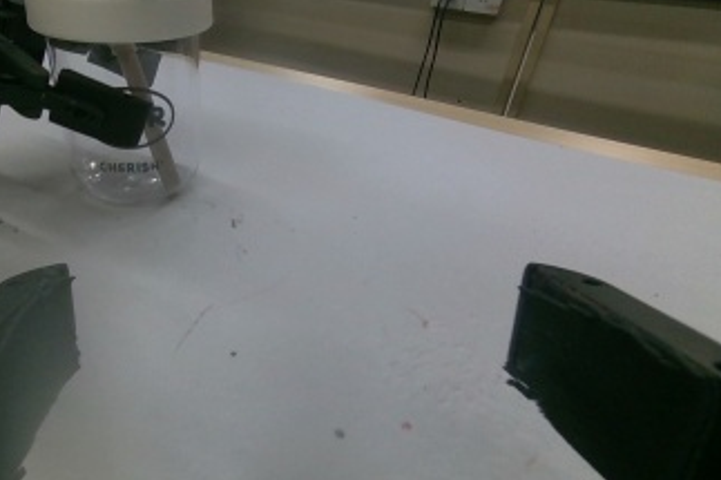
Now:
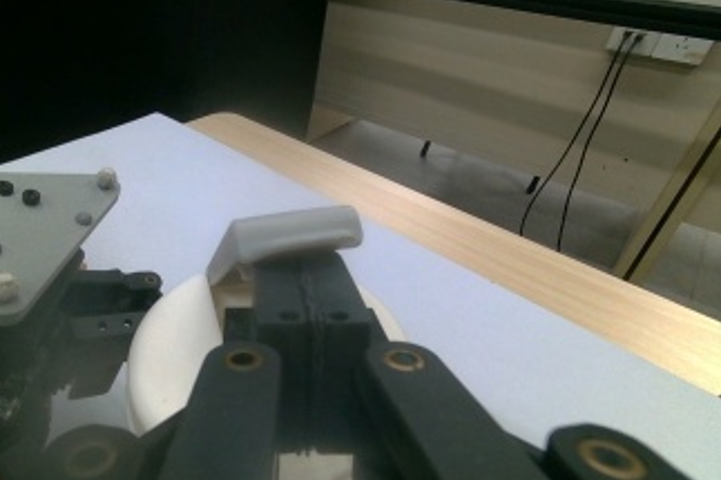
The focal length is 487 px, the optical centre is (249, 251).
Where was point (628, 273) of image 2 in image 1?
hidden
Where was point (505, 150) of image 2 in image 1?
hidden
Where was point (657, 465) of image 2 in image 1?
on the gripper
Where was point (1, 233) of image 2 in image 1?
out of view
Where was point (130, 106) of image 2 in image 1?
hidden
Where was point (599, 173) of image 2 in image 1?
hidden
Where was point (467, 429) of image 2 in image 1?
on the gripper
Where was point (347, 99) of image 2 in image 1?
hidden
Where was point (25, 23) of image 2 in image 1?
out of view
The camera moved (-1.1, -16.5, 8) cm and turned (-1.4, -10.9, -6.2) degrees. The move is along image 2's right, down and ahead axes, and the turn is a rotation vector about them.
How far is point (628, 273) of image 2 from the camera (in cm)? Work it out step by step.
In image 1: hidden, so can't triangulate
Depth by eye ≈ 126.9 cm
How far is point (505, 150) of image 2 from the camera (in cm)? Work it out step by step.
In image 1: hidden, so can't triangulate
Depth by eye ≈ 133.0 cm
